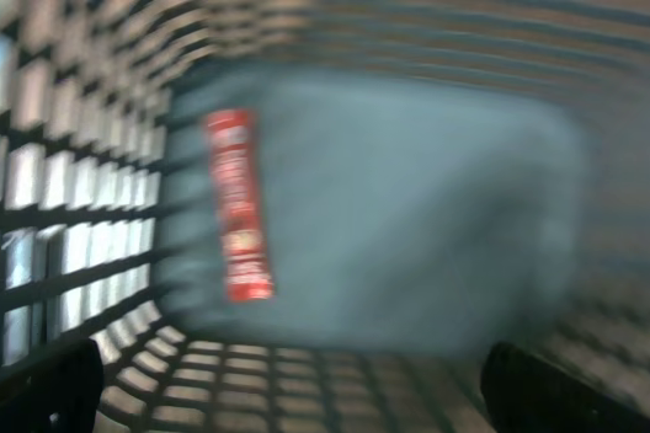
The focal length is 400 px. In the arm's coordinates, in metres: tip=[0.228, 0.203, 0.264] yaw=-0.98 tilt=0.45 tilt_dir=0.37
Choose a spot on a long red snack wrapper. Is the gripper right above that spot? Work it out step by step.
Long red snack wrapper: at (230, 123)
Spot straight below the gripper: (259, 257)
Error right in the picture ≈ -0.024 m
Error up in the picture ≈ 0.110 m
Picture right, in the arm's axes = (cos(yaw), sin(yaw)) = (cos(-0.98), sin(-0.98)) = (0.557, -0.830)
Picture up, in the arm's axes = (-sin(yaw), cos(yaw)) = (0.830, 0.557)
Move = error right * picture right + error up * picture up = -0.024 * (0.557, -0.830) + 0.110 * (0.830, 0.557) = (0.078, 0.081) m
Goal = tip + move = (0.228, 0.203) + (0.078, 0.081) = (0.306, 0.284) m
Distance to move = sqrt(0.078^2 + 0.081^2) = 0.112 m
Lined up (within 0.02 m)? 0.112 >= 0.02, so no
